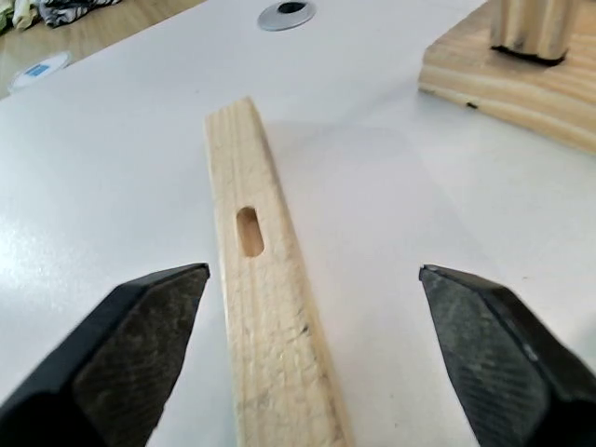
* **range offset the spot at (467,24) behind the spot at (158,324):** 11.9cm.
* **estimated 3D distance, the spot at (467,24) to the spot at (441,203):** 13.6cm.
* **the spot at (579,152)–the spot at (521,197) distance:** 4.8cm.
* **sensor-to-spot at (441,203) distance:** 14.9cm.
* **front-most of the spot at (521,197), the spot at (238,333):** The spot at (238,333).
* **the spot at (572,50) depth from viewpoint:** 15.5cm.
* **the spot at (579,152) distance from viewpoint:** 15.0cm.
